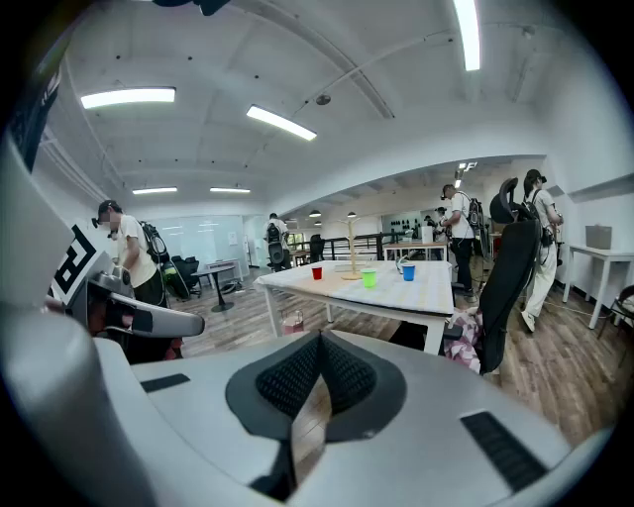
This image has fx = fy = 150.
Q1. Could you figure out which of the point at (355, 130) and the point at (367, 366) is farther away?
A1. point at (355, 130)

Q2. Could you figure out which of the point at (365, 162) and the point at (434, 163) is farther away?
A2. point at (365, 162)

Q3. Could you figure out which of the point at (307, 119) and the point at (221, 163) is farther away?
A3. point at (221, 163)

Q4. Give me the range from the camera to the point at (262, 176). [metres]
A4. 4.9

